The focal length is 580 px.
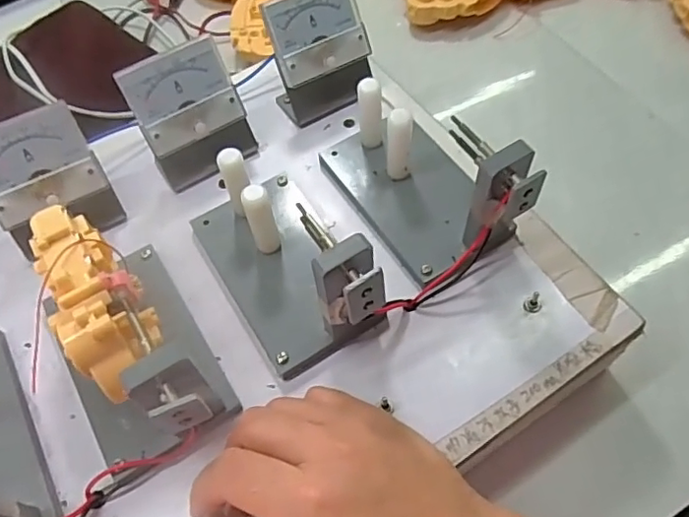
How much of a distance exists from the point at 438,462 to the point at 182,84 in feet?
0.858

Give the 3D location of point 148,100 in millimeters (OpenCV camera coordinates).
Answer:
(-120, -96, 348)

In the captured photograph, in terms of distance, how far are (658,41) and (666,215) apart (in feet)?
0.703

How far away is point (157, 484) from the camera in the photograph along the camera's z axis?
0.288m

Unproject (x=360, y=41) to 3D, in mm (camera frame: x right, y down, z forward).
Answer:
(11, -147, 386)

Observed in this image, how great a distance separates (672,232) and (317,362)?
11.10 inches

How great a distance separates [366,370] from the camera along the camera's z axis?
315 millimetres

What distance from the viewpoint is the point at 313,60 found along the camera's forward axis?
0.381 m

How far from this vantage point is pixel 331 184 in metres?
0.378

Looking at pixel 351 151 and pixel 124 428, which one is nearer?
pixel 124 428

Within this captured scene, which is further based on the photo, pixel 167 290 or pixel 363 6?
pixel 363 6

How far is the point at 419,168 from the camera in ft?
1.207

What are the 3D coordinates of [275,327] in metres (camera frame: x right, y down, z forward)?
(-0.039, 0.038, 0.322)

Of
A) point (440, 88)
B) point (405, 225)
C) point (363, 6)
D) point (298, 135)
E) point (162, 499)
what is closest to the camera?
point (162, 499)

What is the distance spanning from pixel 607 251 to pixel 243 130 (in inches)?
11.05

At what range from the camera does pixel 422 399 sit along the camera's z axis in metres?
0.306

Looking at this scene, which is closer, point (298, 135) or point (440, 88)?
point (298, 135)

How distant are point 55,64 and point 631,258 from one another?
515 millimetres

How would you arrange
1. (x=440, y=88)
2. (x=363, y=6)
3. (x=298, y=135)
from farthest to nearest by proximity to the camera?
(x=363, y=6), (x=440, y=88), (x=298, y=135)

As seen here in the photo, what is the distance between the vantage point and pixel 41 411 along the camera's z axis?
31.3cm

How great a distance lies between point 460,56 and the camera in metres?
0.537

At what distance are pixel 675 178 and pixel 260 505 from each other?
0.391m

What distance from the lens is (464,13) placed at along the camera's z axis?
1.751 feet
